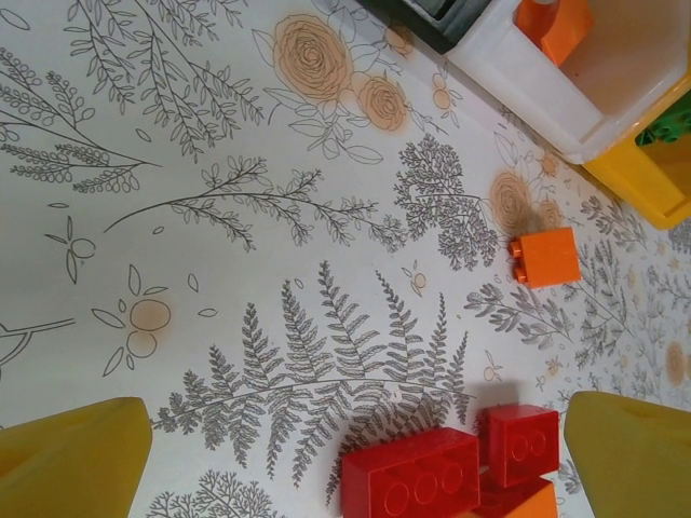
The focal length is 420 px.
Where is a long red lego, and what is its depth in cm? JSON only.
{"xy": [410, 486], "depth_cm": 17.4}
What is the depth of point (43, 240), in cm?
12.9
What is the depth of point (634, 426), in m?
0.073
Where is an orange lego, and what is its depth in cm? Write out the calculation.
Pixel: (545, 257)
Edges: (513, 264), (578, 253)
Apparent size = sqrt((578 - 513)^2 + (264 - 253)^2) = 66 px
Physical size ≈ 3.7 cm
Depth = focal length * physical size / apparent size = 420 * 3.7 / 66 = 23.5 cm
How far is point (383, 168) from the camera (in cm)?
20.6
